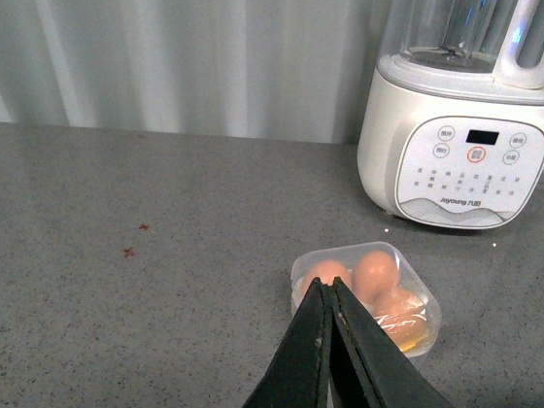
Prompt: Depth check: which is nearer the camera, the spot at (x=331, y=158) or the spot at (x=412, y=145)? Format: JSON
Response: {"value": "spot at (x=412, y=145)"}

Prompt: What's the range from the camera to the spot at (x=366, y=294), in inches? Format: JSON
Response: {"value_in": 12.2}

Prompt: Give the depth of the spot at (x=306, y=243) relative to the camera. (Unit: inches) Format: JSON
Response: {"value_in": 17.2}

Prompt: Checking: how far is the spot at (x=5, y=75) from my camera right now, in inches? Format: JSON
Response: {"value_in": 26.5}

Prompt: How far does the spot at (x=375, y=134) lie from the point of view of this shot, in inches? Format: JSON
Response: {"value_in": 17.8}

